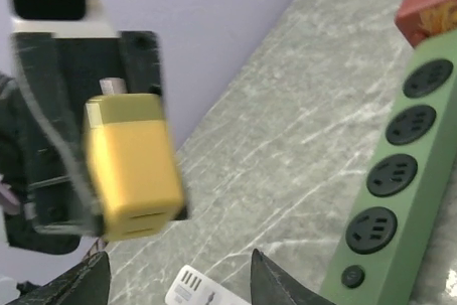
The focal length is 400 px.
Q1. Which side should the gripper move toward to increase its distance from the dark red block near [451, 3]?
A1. Left

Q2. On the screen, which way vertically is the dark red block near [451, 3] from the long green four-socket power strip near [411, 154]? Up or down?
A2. Up

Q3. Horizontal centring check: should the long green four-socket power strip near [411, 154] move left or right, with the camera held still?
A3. Left

